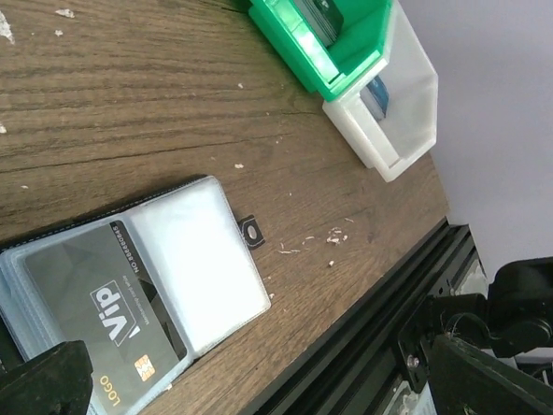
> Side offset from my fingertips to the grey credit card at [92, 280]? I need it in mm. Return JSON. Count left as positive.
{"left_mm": 82}
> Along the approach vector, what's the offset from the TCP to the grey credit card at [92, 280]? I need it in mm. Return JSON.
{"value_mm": 79}
